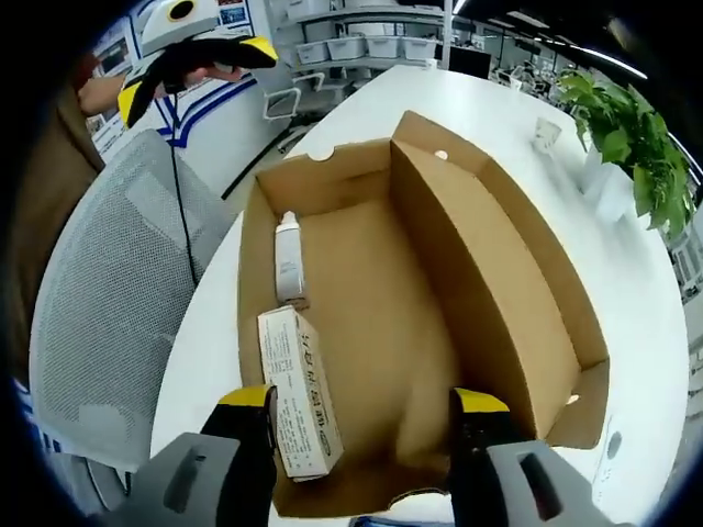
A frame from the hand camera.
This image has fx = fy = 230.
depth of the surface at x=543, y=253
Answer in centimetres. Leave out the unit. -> 20
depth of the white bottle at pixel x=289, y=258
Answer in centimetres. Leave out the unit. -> 22
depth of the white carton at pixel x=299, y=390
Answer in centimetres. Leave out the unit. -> 13
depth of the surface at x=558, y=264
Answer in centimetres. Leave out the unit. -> 19
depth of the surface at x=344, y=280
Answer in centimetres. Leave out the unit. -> 23
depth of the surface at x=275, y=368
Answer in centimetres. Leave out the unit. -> 13
